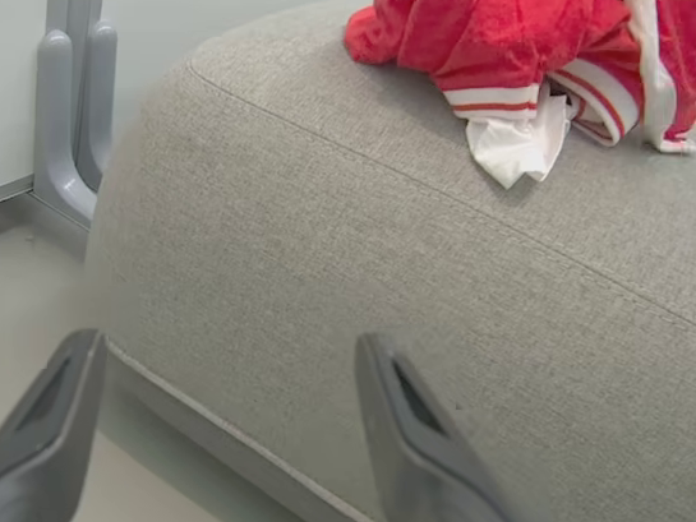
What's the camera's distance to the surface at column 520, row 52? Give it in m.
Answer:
0.340
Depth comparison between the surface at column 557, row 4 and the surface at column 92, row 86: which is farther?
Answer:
surface at column 92, row 86
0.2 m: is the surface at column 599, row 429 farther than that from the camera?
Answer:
Yes.
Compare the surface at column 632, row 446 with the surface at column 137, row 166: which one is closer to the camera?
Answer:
surface at column 632, row 446
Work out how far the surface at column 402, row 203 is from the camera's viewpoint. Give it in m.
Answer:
0.352
